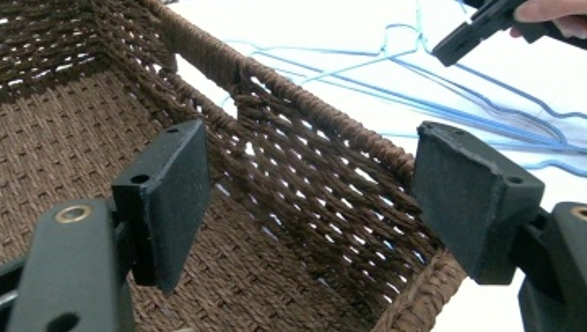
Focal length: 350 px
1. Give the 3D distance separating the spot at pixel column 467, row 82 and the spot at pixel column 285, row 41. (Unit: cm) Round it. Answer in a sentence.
The real-world distance between the spot at pixel column 467, row 82 and the spot at pixel column 285, row 41 is approximately 23 cm.
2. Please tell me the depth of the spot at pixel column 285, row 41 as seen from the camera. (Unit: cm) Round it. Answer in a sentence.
The camera is separated from the spot at pixel column 285, row 41 by 45 cm.
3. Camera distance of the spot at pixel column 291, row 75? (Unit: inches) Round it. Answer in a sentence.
The distance between the lens and the spot at pixel column 291, row 75 is 16 in.
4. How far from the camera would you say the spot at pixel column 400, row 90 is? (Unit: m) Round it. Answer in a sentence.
From the viewpoint of this photo, the spot at pixel column 400, row 90 is 0.40 m away.
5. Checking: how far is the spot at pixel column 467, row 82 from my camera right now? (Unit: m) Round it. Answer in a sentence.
The z-distance from the camera to the spot at pixel column 467, row 82 is 0.43 m.
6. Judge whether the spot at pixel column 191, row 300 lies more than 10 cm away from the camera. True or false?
True.
